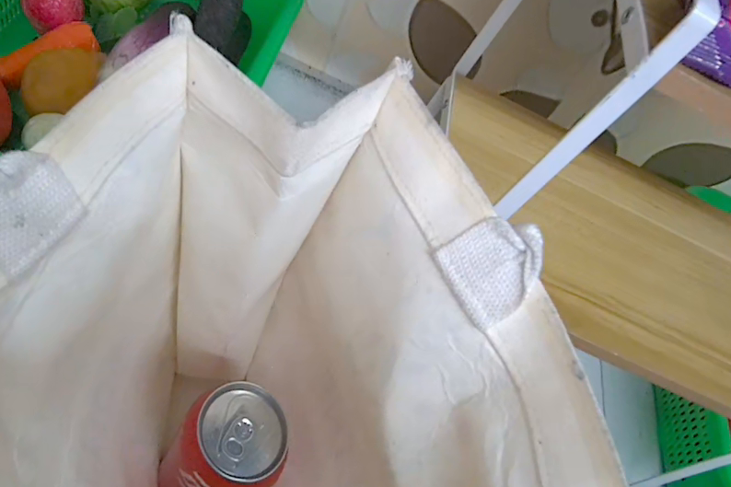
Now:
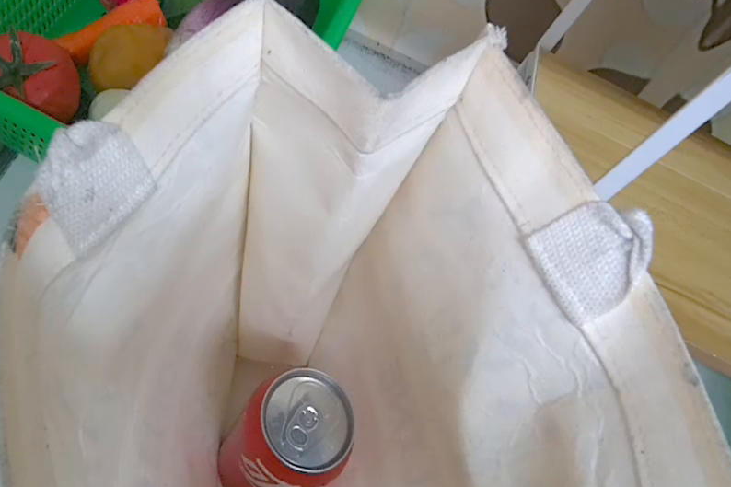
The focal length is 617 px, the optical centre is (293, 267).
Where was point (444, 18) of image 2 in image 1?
[370, 43]
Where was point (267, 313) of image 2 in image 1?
[203, 330]
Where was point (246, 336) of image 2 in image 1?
[183, 353]
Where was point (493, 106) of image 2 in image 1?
[402, 132]
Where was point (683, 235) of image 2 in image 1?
[586, 245]
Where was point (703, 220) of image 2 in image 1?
[605, 230]
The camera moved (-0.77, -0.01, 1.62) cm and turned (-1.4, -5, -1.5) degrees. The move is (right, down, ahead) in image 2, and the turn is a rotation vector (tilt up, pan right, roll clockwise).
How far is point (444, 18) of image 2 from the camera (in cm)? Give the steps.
Same point in image 1: (370, 43)
Lens distortion: small, but non-square pixels can throw off triangulation
Estimated depth: about 66.6 cm
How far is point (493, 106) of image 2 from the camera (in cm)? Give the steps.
Same point in image 1: (402, 132)
Lens distortion: small, but non-square pixels can throw off triangulation
Estimated depth: about 25.5 cm
